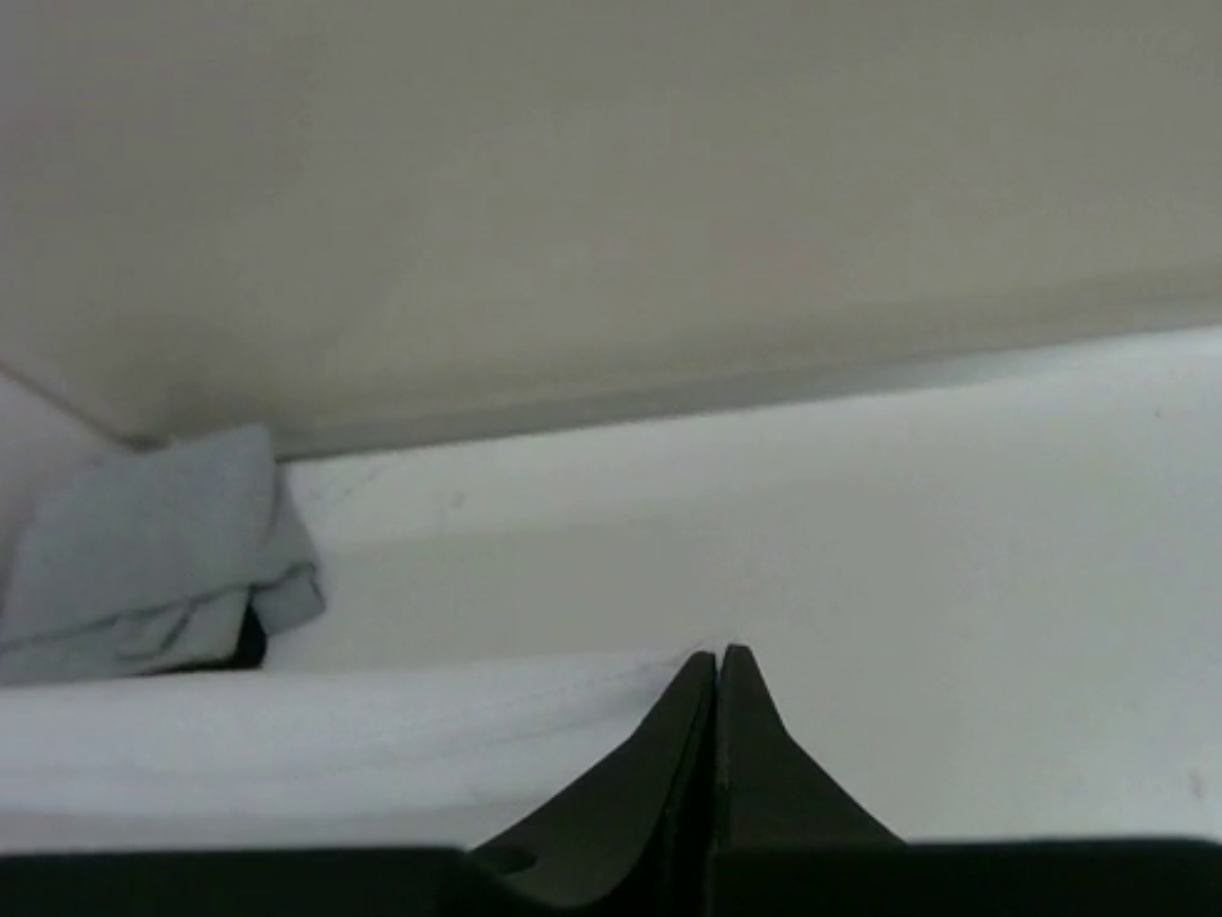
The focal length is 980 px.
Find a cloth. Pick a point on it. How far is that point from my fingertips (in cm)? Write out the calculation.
Where the fingertips would meet: at (721, 672), depth ≈ 14.9 cm
Cloth: at (145, 560), depth ≈ 68.8 cm
Ahead = object depth − fingertip depth = 68.8 − 14.9 = 53.9 cm
Right of the fingertips ≈ -42.8 cm
Down from the fingertips ≈ -0.9 cm
Straight-line distance = √(ahead² + right² + down²) = √(53.9² + (-42.8)² + (-0.9)²) = 68.8 cm
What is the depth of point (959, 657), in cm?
52.9
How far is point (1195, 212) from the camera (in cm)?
49.6
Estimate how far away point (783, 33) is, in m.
0.418
